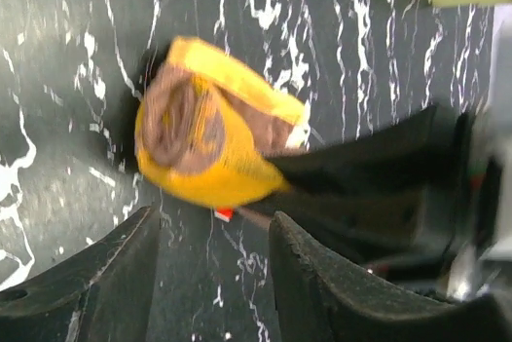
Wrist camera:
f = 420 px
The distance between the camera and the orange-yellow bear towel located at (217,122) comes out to 8 inches.
